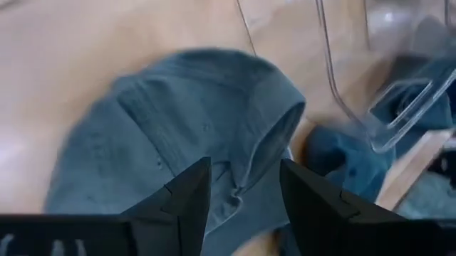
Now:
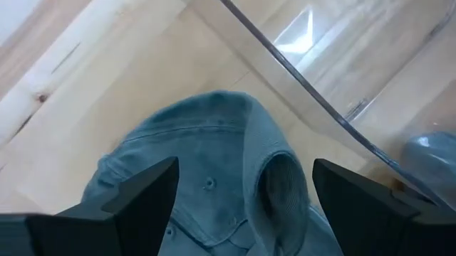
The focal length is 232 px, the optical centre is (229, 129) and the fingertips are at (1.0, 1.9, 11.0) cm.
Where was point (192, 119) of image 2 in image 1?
[206, 67]
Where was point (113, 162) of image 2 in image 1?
[136, 83]
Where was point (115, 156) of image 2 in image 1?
[140, 78]
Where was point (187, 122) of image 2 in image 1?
[202, 68]
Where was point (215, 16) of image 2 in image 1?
out of view
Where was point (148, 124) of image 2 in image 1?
[177, 58]
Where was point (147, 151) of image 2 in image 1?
[169, 83]
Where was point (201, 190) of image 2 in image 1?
[199, 128]
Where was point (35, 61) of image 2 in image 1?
out of view
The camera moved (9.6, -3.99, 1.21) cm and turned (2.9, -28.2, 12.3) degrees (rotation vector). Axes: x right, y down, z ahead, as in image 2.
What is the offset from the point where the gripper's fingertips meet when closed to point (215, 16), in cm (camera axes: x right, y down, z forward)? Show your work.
Match in image 1: out of view, so can't triangulate
Depth by eye ≈ 16.0 cm
Right of the camera = (x − centre x) × depth ÷ focal length = (215 − 229) × 16.0 ÷ 232 = -1.0 cm
Down from the camera = (y − centre y) × depth ÷ focal length = (16 − 129) × 16.0 ÷ 232 = -7.8 cm
Offset = (right, down, depth) − fingertips = (-1.0, -7.8, 16.0) − (1.0, 1.9, 11.0) = (-2.0, -9.7, 5.0) cm
Is that point where the fingertips would close? no
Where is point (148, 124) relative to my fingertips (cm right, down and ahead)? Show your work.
Match in image 1: (177, 58)
Lens distortion: small
With the camera's turn undone = (177, 58) rotated by (-2.9, 28.2, -12.3) degrees = (280, 71)
Shift in x = 280 − 148 = 132 px
Pixels from centre = 280 − 229 = 51 px
Depth = (focal length × move right − pixels from centre × move ahead) ÷ shift = (232 × 9.6 − 51 × 1.21) ÷ 132 = (2227.2 − 61.71) ÷ 132 = 2165.49 ÷ 132 = 16.4 cm
Right of the camera = (x − centre x) × depth ÷ focal length = (148 − 229) × 16.4 ÷ 232 = -5.7 cm
Down from the camera = (y − centre y) × depth ÷ focal length = (124 − 129) × 16.4 ÷ 232 = -0.4 cm
Offset = (right, down, depth) − fingertips = (-5.7, -0.4, 16.4) − (1.0, 1.9, 11.0) = (-6.7, -2.3, 5.4) cm
Is that point where the fingertips would close? no
